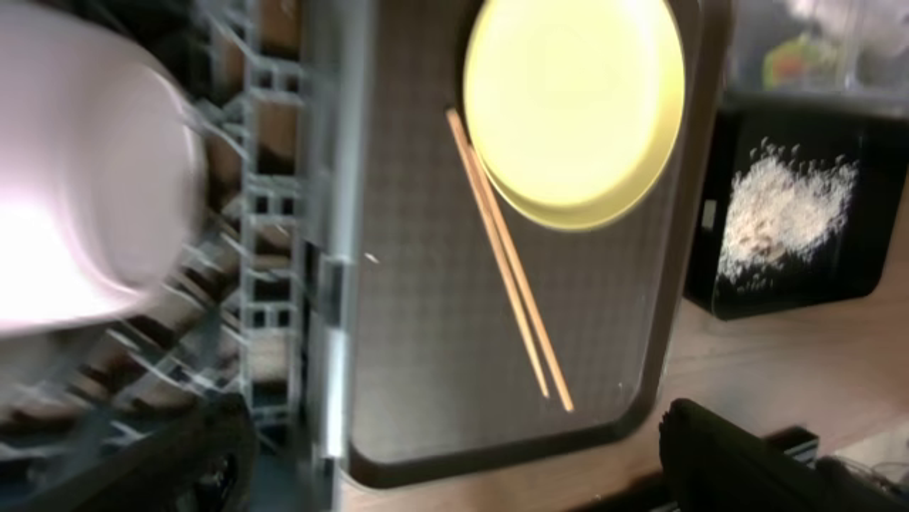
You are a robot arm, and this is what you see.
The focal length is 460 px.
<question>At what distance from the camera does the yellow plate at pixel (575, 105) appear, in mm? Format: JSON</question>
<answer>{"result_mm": 335}</answer>
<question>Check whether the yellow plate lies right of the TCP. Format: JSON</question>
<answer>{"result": true}</answer>
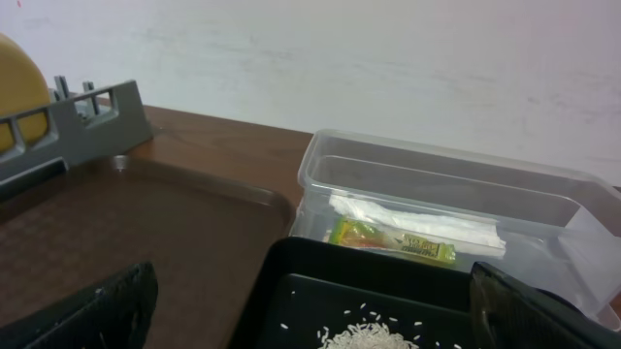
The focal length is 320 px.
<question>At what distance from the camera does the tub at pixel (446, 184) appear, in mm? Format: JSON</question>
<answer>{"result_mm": 379}</answer>
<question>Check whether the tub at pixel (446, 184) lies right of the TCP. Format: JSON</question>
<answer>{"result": true}</answer>
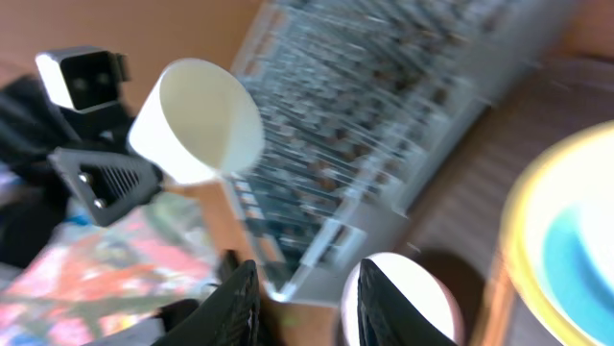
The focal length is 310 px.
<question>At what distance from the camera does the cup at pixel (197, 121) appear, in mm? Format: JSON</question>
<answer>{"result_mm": 189}</answer>
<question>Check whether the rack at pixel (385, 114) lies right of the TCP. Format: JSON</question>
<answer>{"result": true}</answer>
